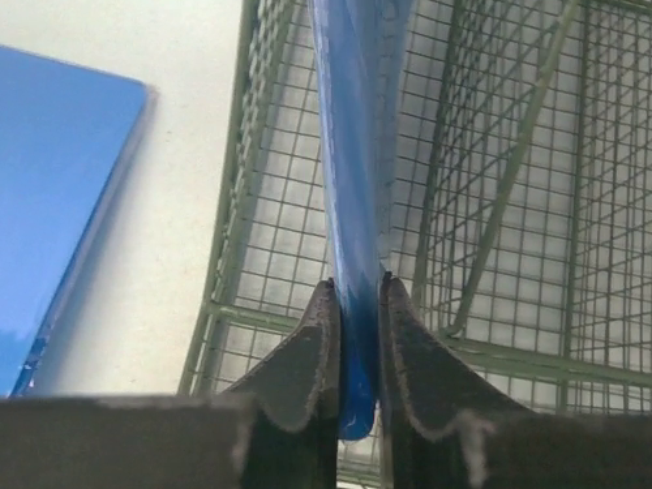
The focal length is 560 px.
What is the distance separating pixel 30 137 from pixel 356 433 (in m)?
0.24

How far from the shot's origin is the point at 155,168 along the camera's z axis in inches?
11.39

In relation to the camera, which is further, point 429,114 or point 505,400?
point 429,114

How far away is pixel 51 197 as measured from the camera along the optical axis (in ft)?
0.90

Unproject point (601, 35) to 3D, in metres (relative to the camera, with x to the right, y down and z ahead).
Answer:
(0.170, -0.129, 0.329)

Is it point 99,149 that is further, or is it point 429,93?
point 429,93

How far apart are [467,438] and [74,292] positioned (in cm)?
27.1

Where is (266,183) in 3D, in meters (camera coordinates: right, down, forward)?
(-0.029, -0.031, 0.288)

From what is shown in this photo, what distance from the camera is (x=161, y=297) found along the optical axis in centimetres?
27.4

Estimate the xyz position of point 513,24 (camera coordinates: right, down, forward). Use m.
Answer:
(0.113, -0.133, 0.326)

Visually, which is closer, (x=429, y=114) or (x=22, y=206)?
(x=22, y=206)

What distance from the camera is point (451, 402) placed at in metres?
0.07

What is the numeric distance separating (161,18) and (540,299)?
0.25 meters

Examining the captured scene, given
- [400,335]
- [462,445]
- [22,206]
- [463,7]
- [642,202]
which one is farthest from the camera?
[463,7]

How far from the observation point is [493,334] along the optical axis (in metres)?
0.28

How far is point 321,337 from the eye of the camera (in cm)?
10.1

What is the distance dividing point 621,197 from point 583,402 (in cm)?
11.5

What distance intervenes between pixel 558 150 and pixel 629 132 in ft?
0.15

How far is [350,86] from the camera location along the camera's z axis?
111 mm

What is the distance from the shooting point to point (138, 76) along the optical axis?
0.30 metres

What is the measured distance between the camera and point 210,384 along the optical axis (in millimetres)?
263

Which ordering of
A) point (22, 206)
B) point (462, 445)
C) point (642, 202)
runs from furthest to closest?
point (642, 202) > point (22, 206) > point (462, 445)

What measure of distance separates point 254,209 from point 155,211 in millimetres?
48
